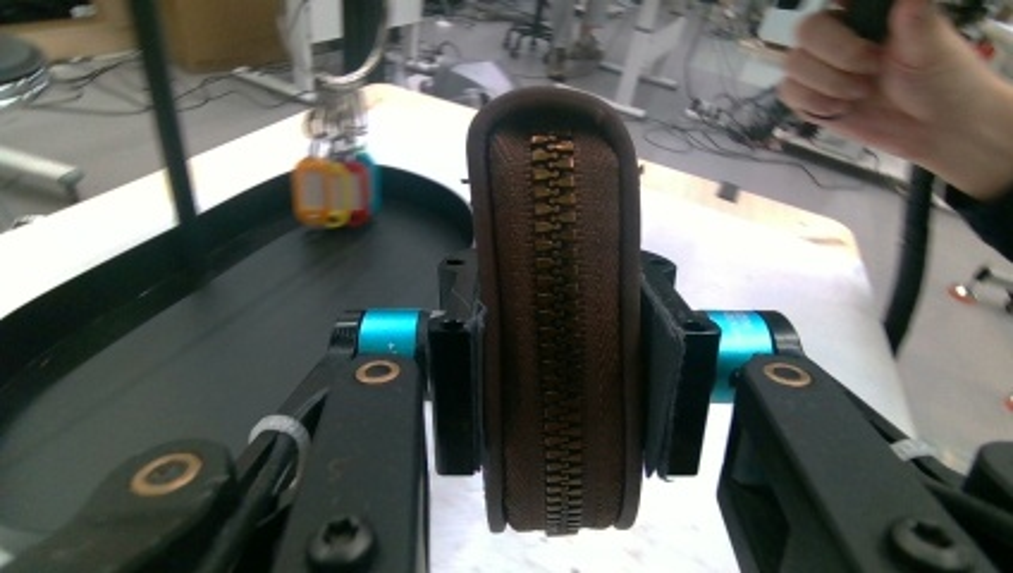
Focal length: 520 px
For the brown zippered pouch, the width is 2.6 cm.
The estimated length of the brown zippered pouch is 8.0 cm.
